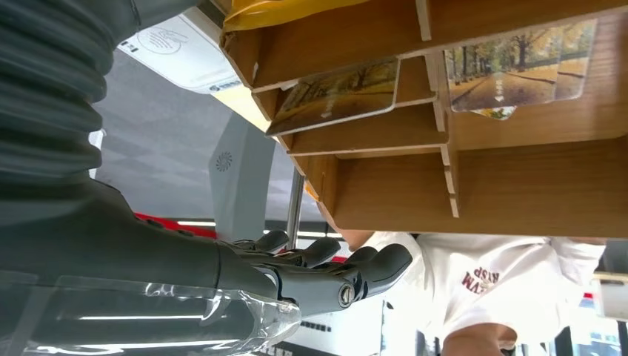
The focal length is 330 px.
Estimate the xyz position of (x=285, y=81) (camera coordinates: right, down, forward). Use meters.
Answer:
(-0.015, -0.051, 0.177)

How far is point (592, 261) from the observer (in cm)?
79.0

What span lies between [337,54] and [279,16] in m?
0.034

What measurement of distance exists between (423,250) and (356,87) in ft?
2.550

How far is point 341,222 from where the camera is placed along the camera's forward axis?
0.284 meters

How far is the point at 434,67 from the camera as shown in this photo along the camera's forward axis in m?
0.152

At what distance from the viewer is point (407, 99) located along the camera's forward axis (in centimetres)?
16.8

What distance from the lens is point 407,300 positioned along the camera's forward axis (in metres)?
0.850

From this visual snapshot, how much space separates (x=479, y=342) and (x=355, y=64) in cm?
86.1

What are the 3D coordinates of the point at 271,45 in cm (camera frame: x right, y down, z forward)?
(-2.5, -7.5, 19.1)

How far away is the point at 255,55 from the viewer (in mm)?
190

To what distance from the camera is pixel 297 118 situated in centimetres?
14.2

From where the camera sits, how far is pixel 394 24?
0.154m

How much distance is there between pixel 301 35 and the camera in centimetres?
18.2

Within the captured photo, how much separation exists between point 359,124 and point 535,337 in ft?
3.050

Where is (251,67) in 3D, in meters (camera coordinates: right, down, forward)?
(-0.035, -0.061, 0.187)
